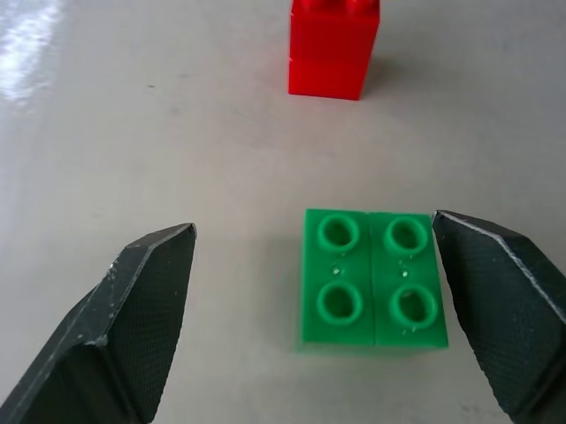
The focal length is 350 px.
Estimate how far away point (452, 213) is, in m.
0.09
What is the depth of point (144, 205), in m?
0.12
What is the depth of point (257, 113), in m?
0.14
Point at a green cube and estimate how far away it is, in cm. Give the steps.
Location: (371, 289)
Edges: (302, 278), (439, 280)
Apparent size = sqrt((439 - 302)^2 + (280 - 278)^2) = 137 px
True size ≈ 3.3 cm
Distance = focal length * true size / apparent size = 350 * 3.3 / 137 = 8.4 cm
